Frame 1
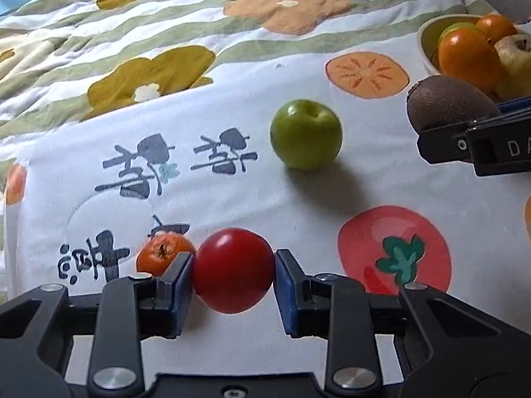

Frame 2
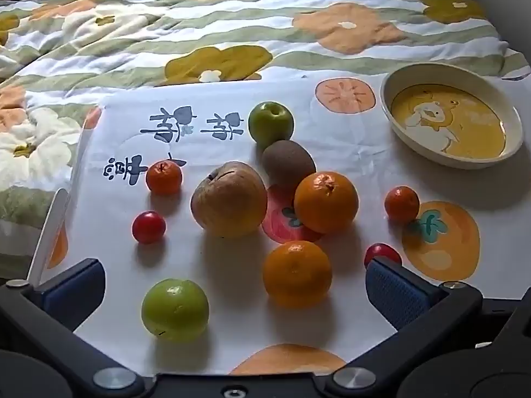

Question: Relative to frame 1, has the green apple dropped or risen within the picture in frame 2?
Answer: dropped

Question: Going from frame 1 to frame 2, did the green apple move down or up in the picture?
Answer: down

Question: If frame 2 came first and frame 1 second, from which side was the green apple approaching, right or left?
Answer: left

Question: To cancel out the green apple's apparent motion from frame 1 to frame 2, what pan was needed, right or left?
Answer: left

